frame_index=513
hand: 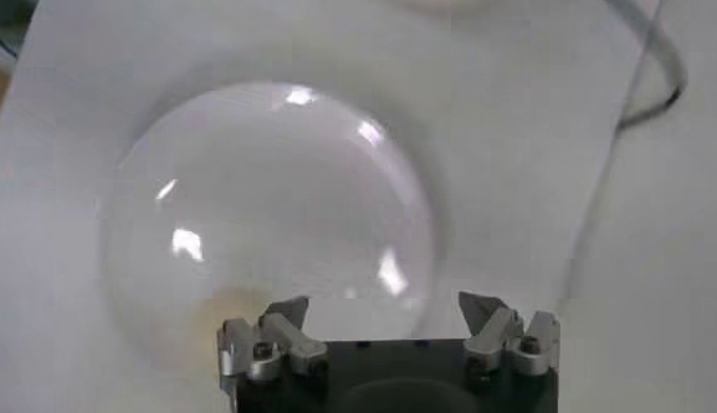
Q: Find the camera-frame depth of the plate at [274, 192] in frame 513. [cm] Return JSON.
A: {"answer_cm": 40.5}
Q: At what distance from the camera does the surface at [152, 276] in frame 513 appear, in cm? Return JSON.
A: {"answer_cm": 39.2}
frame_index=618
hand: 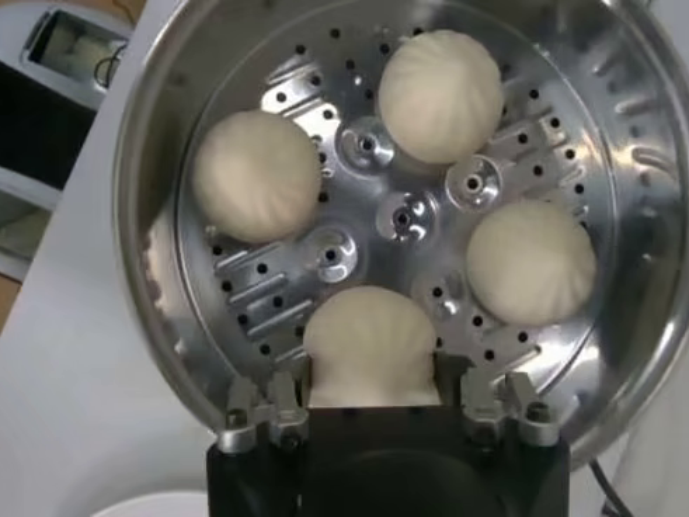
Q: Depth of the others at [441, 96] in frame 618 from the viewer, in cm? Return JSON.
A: {"answer_cm": 25.6}
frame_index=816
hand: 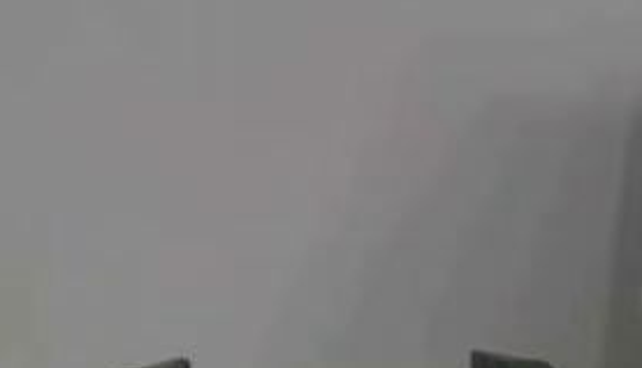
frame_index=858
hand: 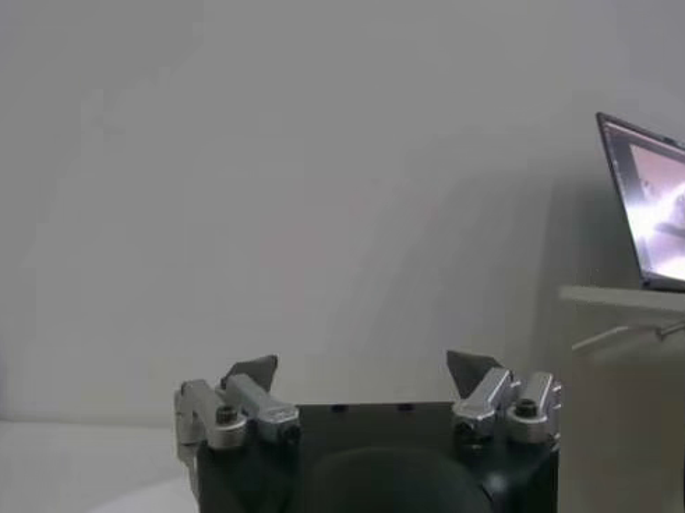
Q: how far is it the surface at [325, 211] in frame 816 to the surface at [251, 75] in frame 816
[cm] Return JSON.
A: {"answer_cm": 11.4}
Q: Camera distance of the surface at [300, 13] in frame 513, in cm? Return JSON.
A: {"answer_cm": 41.1}
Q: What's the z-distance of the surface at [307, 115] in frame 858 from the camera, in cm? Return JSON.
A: {"answer_cm": 54.2}
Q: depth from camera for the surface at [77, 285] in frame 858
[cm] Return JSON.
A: {"answer_cm": 47.7}
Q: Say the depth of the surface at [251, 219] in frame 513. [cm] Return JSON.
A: {"answer_cm": 40.4}
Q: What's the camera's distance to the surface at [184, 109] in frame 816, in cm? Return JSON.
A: {"answer_cm": 54.0}
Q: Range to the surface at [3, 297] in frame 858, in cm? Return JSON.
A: {"answer_cm": 45.9}
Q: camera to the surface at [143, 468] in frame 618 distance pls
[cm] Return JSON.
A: {"answer_cm": 43.1}
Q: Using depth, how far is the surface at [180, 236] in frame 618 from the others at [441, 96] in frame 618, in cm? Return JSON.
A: {"answer_cm": 17.4}
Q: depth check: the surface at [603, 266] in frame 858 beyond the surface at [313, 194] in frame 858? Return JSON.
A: {"answer": true}
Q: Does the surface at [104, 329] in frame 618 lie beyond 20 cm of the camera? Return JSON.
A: {"answer": true}
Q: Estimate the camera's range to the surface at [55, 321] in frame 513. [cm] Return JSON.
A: {"answer_cm": 39.1}
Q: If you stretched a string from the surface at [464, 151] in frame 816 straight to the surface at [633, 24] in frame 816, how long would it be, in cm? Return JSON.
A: {"answer_cm": 20.5}
